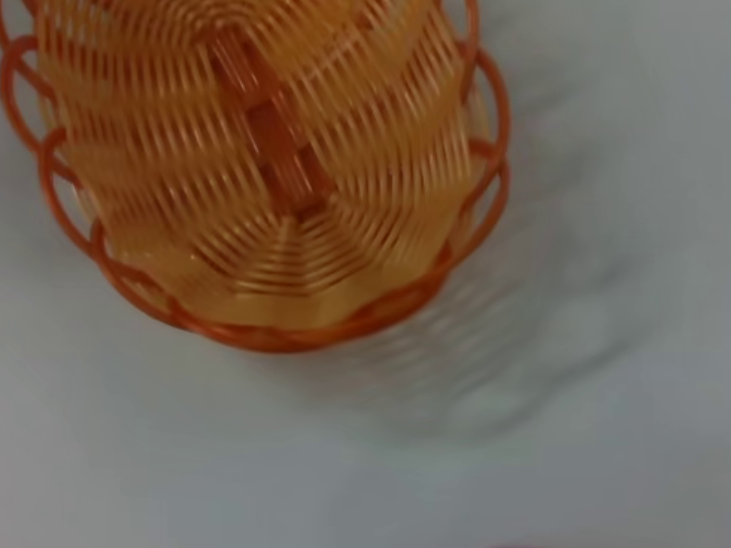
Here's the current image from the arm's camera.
Need depth of the basket at column 257, row 129 from the camera.
A. 27 cm
B. 19 cm
A
What's the depth to the surface at column 205, row 17?
A. 88 cm
B. 29 cm
C. 51 cm
D. 17 cm
B
Please verify whether the lens is less than 10 cm from the surface at column 296, row 238.
A. Yes
B. No
B
Looking at this photo, is the surface at column 239, row 121 farther from the camera than the surface at column 237, row 518?
A. No
B. Yes
B
How far does the camera sit from the surface at column 82, row 132?
A. 18 cm
B. 50 cm
C. 35 cm
D. 25 cm
D
Estimate the distance between the camera and the surface at column 143, row 184.
A. 46 cm
B. 83 cm
C. 26 cm
D. 148 cm
C
